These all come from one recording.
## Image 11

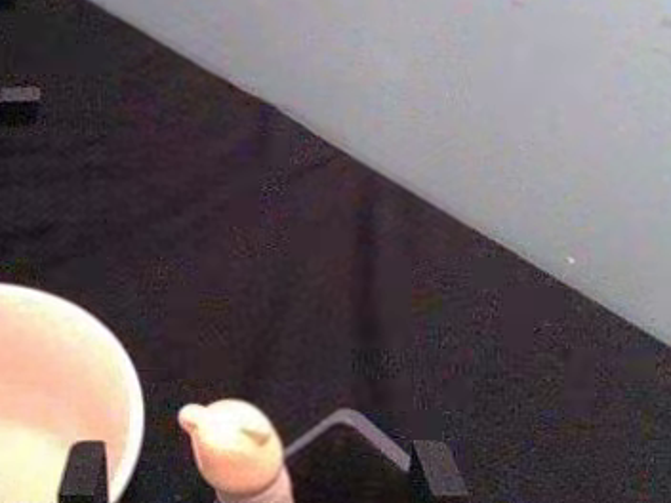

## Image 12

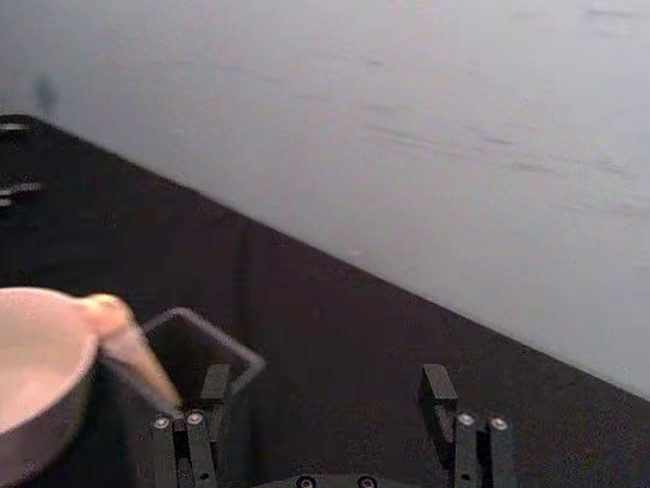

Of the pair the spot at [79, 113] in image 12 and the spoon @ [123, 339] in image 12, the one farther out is the spot at [79, 113] in image 12.
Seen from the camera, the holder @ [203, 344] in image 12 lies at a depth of 25.7 centimetres.
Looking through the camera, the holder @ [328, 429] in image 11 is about 20.2 centimetres away.
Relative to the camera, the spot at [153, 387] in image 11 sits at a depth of 35.4 centimetres.
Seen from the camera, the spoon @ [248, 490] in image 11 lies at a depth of 15.7 centimetres.
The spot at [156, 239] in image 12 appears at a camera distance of 53.0 centimetres.
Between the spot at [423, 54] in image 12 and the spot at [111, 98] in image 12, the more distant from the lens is the spot at [111, 98] in image 12.
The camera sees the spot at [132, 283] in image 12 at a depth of 46.2 centimetres.
